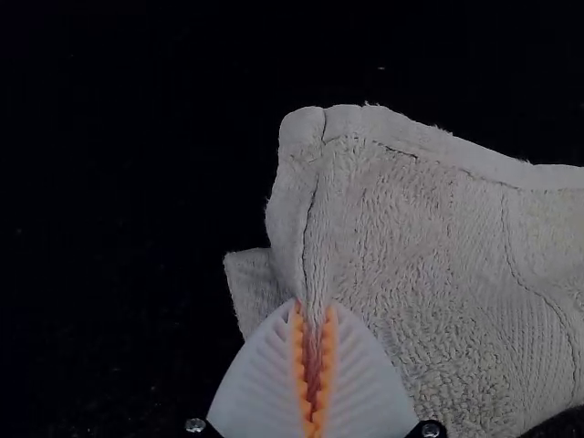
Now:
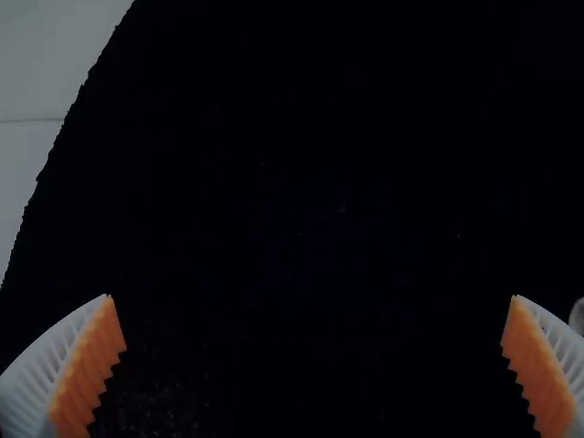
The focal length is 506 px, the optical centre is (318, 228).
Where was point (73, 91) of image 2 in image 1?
out of view
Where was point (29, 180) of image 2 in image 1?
out of view
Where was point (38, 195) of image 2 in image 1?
out of view
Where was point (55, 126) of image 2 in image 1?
out of view
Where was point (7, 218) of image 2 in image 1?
out of view
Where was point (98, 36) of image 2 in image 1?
out of view
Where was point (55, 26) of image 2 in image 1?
out of view
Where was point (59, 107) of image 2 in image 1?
out of view
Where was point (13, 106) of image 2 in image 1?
out of view
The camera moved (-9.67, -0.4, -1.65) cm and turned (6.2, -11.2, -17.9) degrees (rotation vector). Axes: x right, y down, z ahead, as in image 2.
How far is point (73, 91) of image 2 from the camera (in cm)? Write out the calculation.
Same point in image 1: out of view, so can't triangulate
Depth ≈ 27.5 cm
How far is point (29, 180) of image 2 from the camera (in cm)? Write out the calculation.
Same point in image 1: out of view, so can't triangulate
Depth ≈ 24.6 cm
